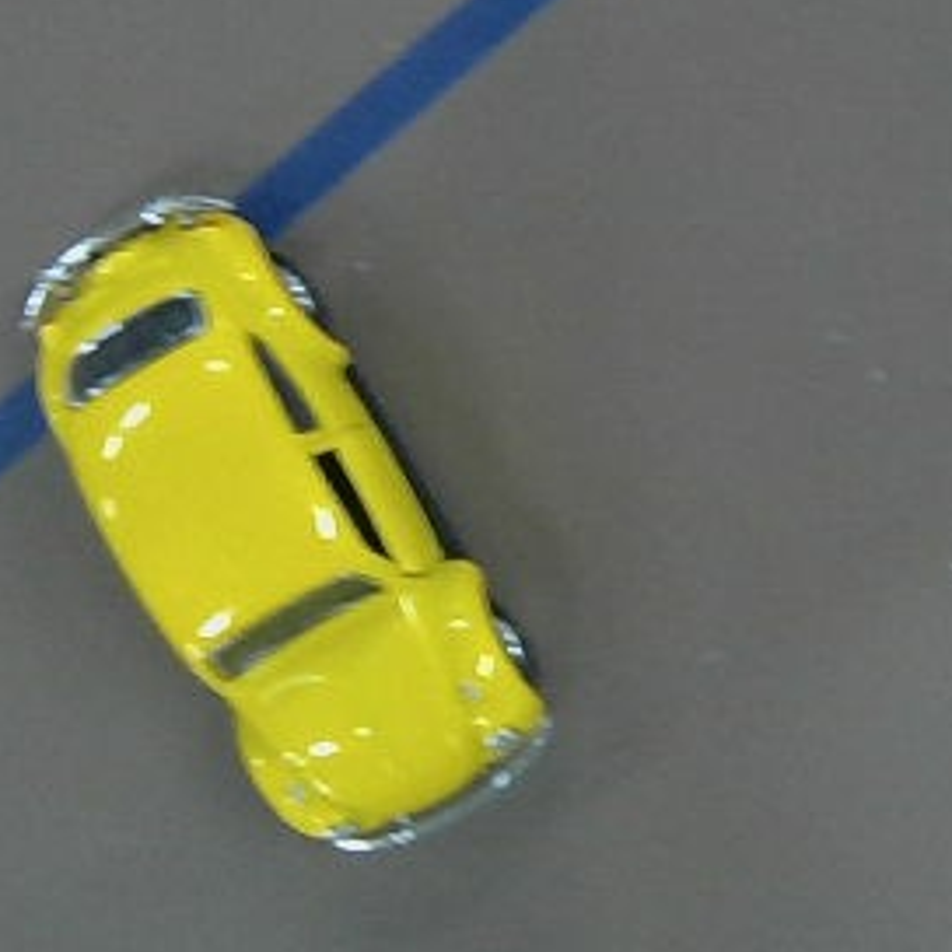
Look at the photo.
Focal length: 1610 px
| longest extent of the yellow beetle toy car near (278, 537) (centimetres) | 11 |
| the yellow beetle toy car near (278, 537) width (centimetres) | 4 |
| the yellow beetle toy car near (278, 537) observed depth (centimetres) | 24 |
